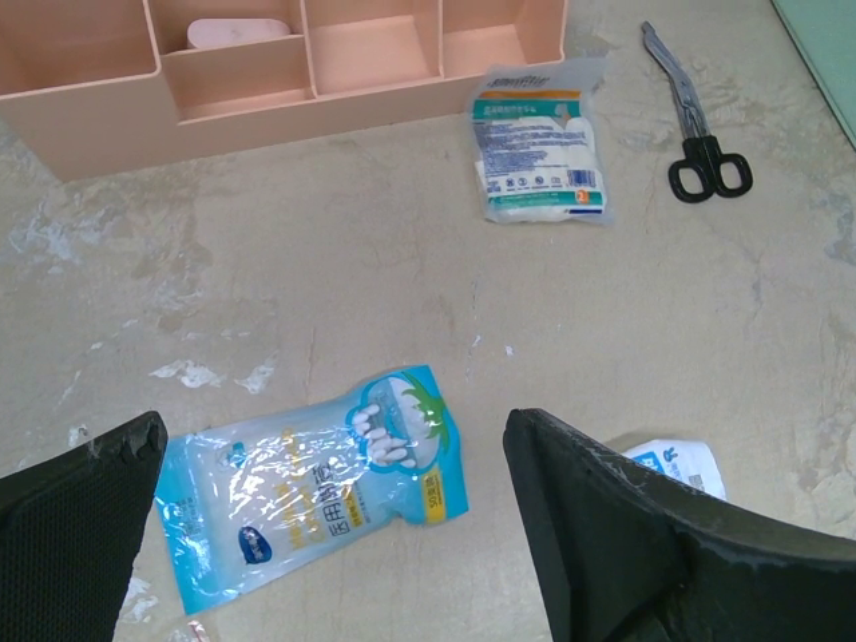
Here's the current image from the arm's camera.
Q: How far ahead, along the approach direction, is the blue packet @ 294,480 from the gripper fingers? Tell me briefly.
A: Around 7.1 centimetres forward.
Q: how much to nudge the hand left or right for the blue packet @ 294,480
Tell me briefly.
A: Looks like 3.7 centimetres to the left.
